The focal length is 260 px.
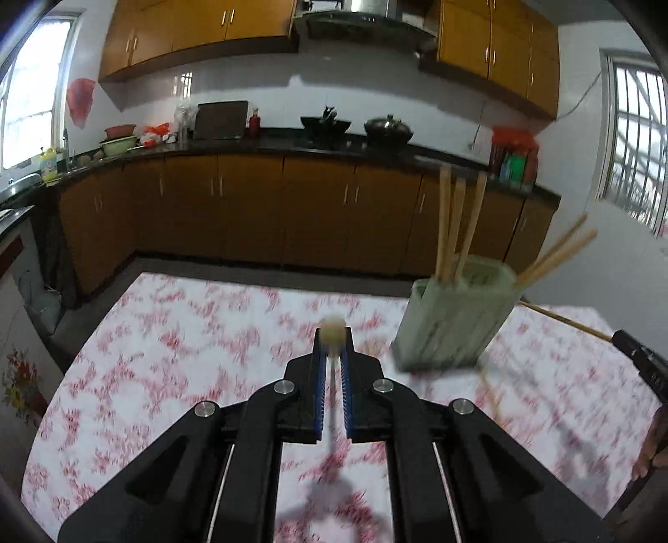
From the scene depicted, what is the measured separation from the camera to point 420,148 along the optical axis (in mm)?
1741

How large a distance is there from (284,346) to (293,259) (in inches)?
50.50

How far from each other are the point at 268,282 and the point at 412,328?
1.33 meters

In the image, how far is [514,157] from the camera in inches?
59.86

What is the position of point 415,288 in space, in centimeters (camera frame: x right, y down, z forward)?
(9.6, 2.0, 28.9)

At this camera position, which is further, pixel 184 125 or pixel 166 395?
pixel 184 125

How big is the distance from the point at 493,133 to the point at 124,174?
2.83 metres

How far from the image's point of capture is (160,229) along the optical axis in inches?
56.61

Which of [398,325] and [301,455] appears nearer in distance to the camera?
[301,455]

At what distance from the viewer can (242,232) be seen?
58.23 inches

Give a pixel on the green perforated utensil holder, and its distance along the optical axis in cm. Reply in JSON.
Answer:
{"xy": [452, 321], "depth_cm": 26.3}

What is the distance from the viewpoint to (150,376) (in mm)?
240

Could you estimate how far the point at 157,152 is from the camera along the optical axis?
3.913ft

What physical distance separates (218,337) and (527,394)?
18.23 inches

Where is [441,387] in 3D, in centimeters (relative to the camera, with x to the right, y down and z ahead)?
(14.2, 15.3, 29.2)

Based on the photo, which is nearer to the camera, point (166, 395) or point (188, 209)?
point (166, 395)

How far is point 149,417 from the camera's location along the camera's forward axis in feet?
0.64

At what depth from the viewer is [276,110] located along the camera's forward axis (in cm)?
159.0

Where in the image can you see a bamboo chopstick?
[332,329]
